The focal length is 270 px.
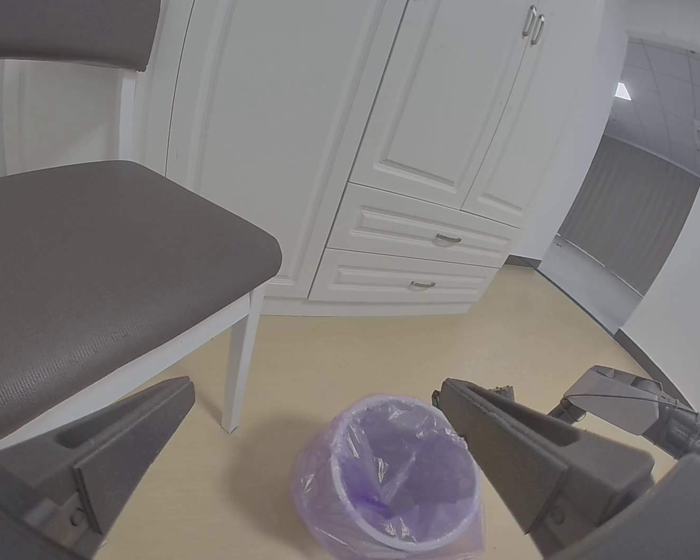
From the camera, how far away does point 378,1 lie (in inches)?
14.86

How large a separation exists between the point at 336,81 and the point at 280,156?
193 millimetres

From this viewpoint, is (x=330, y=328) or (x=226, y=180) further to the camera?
(x=330, y=328)

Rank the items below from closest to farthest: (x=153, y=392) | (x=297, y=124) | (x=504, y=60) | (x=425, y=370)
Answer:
(x=153, y=392)
(x=297, y=124)
(x=504, y=60)
(x=425, y=370)

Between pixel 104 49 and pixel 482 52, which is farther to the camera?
pixel 482 52

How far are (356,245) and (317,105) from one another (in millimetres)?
372

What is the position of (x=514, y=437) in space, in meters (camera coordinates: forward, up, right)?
(0.058, -0.039, 0.041)

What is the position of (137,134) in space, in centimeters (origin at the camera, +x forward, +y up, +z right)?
(37.7, 27.1, -40.2)

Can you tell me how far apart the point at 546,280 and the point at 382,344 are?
2.170 metres

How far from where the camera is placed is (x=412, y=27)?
432mm

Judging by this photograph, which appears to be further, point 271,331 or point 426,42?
point 271,331

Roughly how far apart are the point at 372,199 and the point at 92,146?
2.105ft

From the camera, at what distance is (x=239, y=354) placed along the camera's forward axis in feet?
1.154

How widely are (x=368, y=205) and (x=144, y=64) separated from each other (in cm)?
56.4

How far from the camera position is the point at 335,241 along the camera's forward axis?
704mm

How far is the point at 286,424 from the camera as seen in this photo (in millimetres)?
555

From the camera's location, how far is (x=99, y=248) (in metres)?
0.169

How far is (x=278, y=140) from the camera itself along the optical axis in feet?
1.627

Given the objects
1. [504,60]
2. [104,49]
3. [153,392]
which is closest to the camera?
[153,392]

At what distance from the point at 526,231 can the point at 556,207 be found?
39.0 centimetres

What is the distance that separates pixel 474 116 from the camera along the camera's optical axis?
62.1cm

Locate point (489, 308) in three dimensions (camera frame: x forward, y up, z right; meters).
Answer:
(1.364, -0.159, 0.729)

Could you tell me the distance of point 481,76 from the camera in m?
0.554
